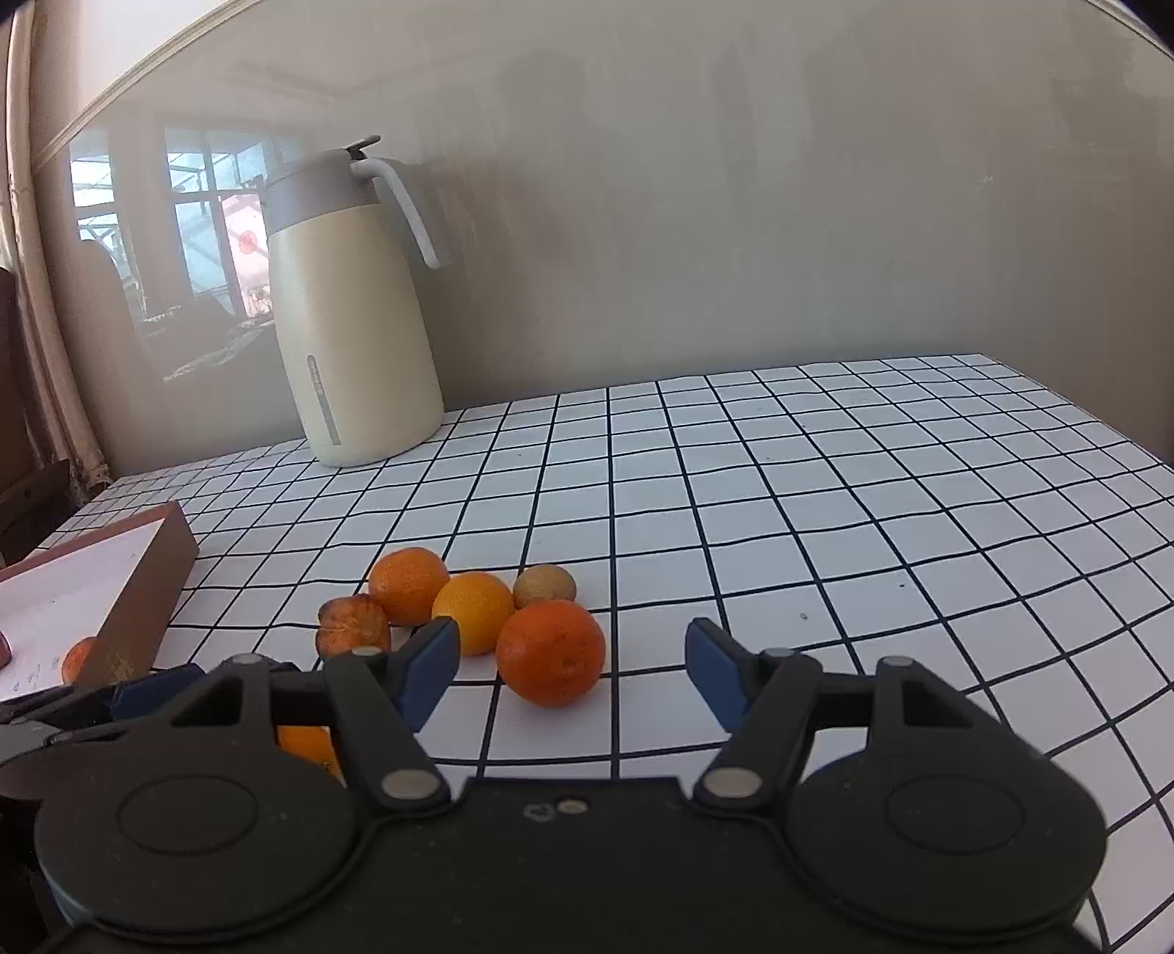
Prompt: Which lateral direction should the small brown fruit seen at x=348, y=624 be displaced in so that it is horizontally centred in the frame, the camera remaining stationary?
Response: Right.

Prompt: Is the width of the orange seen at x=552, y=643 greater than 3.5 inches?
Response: No.

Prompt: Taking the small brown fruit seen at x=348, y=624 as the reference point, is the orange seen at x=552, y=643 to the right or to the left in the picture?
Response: Right.

